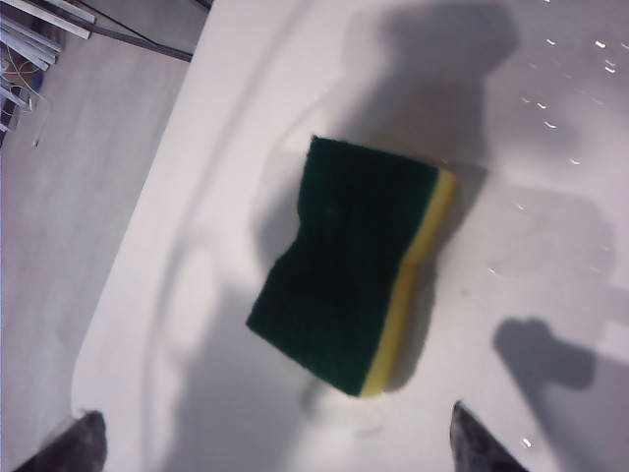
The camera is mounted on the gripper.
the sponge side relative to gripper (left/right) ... right
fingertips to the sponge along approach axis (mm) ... 103
